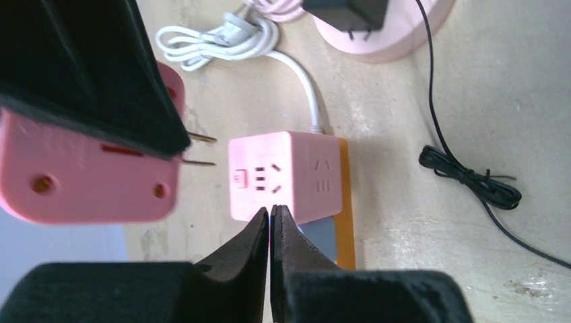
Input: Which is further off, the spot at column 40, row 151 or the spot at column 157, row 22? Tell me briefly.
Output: It would be the spot at column 157, row 22.
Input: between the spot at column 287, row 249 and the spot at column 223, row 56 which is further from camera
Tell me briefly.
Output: The spot at column 223, row 56 is farther.
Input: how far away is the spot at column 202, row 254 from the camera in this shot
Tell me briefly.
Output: That's 15.6in.
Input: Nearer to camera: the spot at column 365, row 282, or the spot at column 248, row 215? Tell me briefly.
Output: The spot at column 365, row 282 is the nearer one.
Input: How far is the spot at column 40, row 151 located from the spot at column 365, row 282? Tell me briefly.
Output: About 3.9in apart.
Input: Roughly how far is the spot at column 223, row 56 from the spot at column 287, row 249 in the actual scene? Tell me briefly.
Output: Approximately 10.4in.
